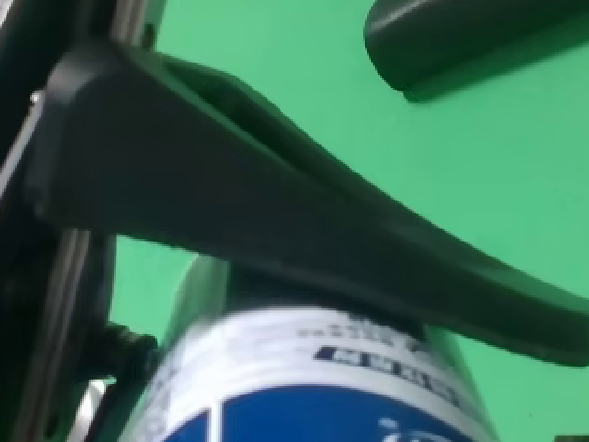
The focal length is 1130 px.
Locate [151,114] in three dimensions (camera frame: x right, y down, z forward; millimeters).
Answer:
(-17, -13, 134)

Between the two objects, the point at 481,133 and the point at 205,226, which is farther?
the point at 481,133

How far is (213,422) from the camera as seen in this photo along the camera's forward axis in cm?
10.6

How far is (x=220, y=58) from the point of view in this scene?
1.857ft

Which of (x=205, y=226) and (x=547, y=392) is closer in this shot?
(x=205, y=226)

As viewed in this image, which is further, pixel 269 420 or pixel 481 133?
pixel 481 133

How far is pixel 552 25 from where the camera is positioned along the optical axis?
1.502 ft

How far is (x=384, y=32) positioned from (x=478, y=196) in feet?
0.252

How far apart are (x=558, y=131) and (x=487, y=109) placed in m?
0.035

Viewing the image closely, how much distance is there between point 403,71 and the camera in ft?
1.550

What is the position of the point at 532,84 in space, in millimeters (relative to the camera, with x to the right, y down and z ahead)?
(96, -55, 461)

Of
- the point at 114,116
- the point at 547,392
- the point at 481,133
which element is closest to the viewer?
the point at 114,116

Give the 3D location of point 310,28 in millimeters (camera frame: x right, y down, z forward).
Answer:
(8, -92, 544)

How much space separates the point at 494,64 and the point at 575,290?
0.114m

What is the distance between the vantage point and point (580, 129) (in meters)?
0.439

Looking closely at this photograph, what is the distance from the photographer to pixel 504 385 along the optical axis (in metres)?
0.405

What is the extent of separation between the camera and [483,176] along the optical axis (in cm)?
45.2

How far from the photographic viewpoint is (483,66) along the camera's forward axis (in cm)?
47.8

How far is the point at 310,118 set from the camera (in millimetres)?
516

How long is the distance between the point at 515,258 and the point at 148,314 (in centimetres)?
16.9

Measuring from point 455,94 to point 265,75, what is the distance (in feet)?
0.347

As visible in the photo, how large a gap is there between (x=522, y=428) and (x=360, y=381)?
0.300 metres

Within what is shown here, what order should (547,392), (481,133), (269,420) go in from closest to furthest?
(269,420), (547,392), (481,133)
